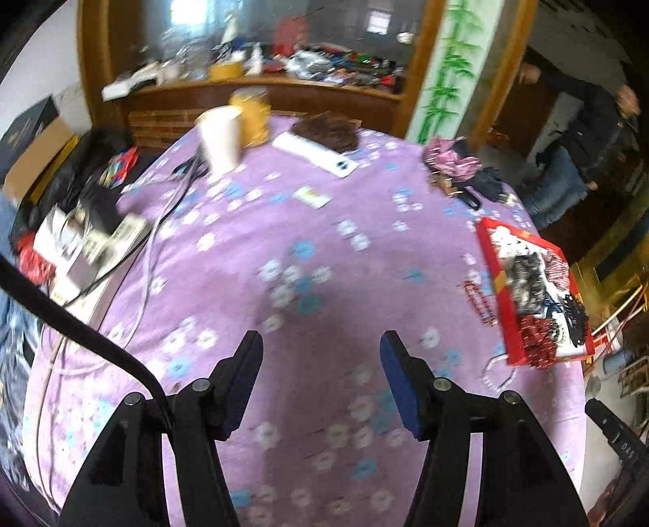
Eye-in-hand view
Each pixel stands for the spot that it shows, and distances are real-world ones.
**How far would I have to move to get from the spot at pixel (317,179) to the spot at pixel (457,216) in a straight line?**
268mm

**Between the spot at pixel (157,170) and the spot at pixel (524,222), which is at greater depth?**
the spot at pixel (524,222)

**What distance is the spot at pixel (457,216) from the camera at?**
415mm

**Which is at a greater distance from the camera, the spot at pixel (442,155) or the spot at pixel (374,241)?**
the spot at pixel (442,155)

